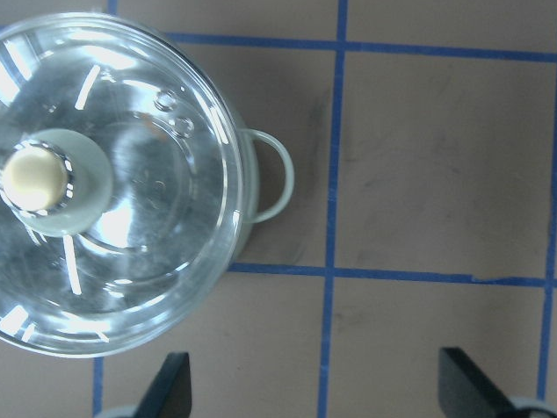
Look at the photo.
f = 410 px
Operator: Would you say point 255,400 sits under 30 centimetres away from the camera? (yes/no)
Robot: no
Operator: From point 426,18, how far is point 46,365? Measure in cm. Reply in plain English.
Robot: About 54.4 centimetres.
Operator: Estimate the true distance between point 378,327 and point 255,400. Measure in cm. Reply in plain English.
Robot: The distance is about 15.5 centimetres.
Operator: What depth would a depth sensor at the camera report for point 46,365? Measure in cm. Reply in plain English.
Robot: 43.8 centimetres, roughly.
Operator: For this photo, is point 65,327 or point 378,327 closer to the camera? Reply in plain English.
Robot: Point 65,327 is the nearer one.
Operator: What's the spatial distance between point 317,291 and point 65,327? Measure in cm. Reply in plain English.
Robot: roughly 23.8 centimetres
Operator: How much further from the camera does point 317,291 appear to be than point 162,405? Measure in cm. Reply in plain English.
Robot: Approximately 32.0 centimetres.
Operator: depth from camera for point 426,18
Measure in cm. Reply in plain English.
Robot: Estimated at 41.6 centimetres.
